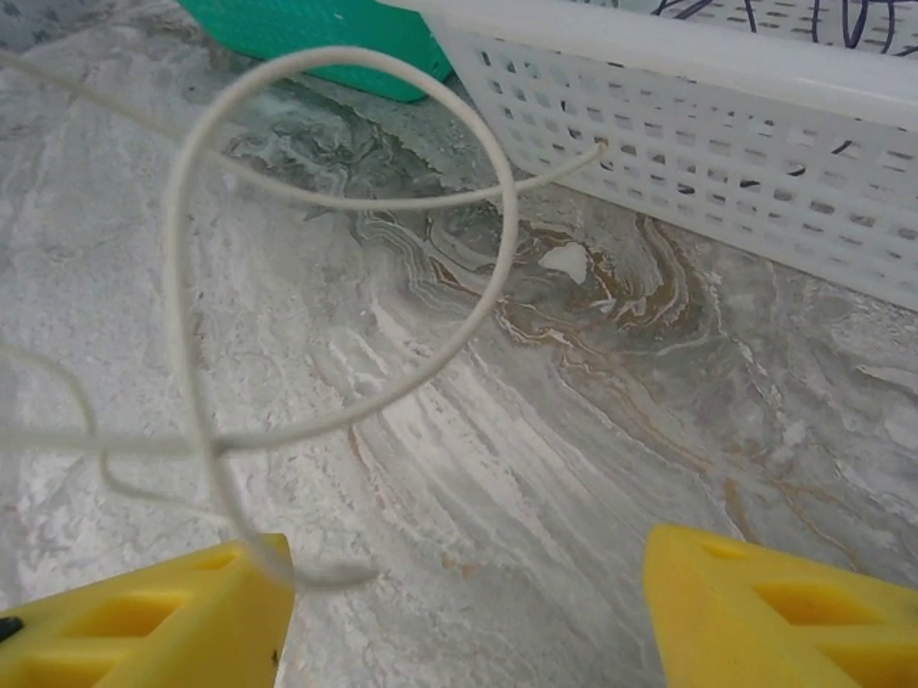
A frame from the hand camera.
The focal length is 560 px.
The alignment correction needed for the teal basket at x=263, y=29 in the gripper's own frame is 11.4 centimeters to the left and 10.0 centimeters up.
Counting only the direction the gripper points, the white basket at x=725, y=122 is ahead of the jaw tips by 9.4 centimeters.
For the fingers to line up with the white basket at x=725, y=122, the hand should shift 7.2 centimeters to the right.
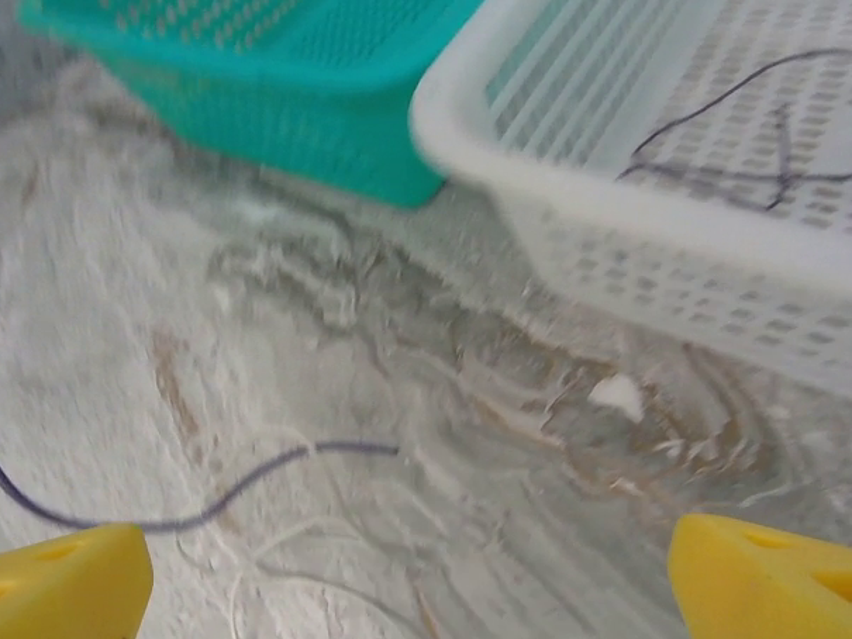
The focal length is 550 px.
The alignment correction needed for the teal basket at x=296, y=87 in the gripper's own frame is 4.0 centimeters to the left and 6.9 centimeters up.
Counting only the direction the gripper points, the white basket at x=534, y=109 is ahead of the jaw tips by 16.9 centimeters.
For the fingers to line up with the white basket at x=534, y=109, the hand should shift 5.2 centimeters to the right.
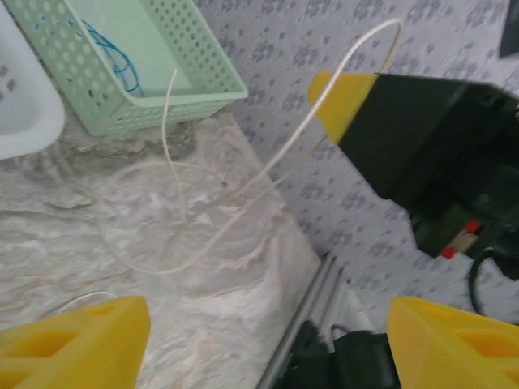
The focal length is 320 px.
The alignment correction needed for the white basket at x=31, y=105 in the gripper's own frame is 15.1 centimeters to the left and 3.7 centimeters up.
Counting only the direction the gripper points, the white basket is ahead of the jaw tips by 13.5 centimeters.
